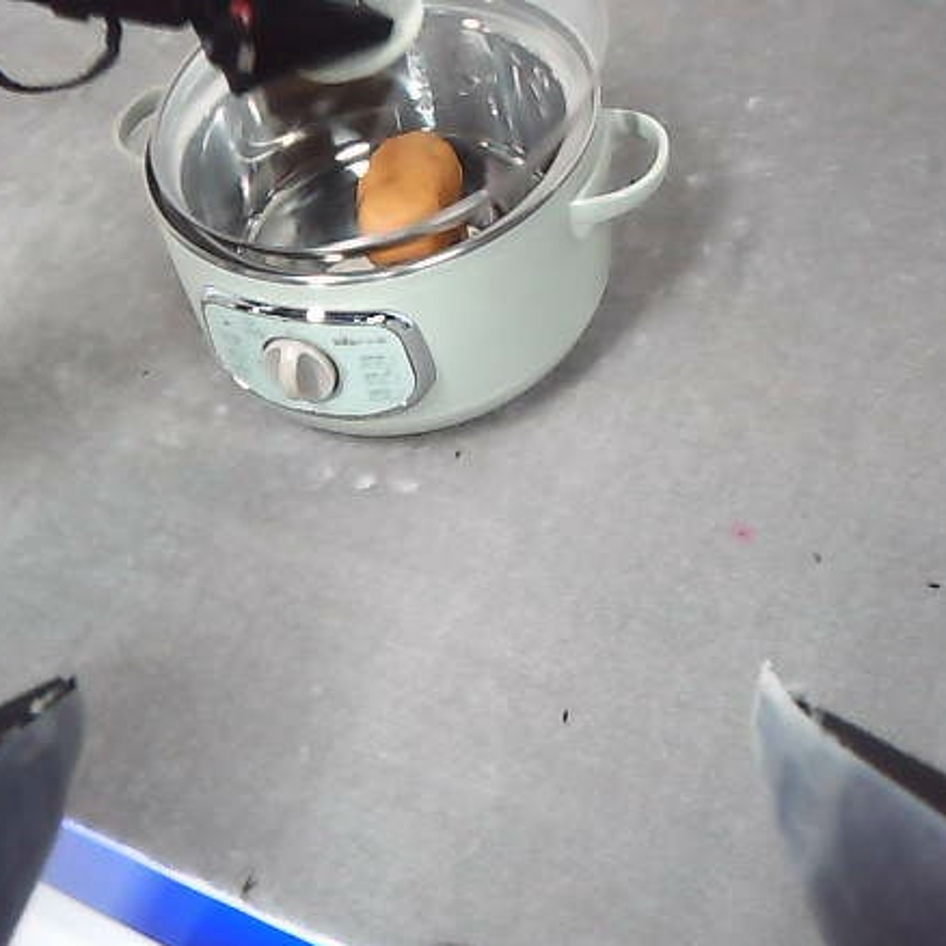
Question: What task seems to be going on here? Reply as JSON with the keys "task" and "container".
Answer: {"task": "putting food into or taking it out of a pot", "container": "pale green electric pot"}

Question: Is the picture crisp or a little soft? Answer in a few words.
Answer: A little soft.

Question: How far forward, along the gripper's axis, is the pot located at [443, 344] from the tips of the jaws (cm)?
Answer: about 36.1cm

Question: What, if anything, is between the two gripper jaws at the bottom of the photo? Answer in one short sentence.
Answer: The jaws are open and hold nothing.

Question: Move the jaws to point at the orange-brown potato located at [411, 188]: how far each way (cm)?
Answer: left: 1.3cm, up: 4.6cm

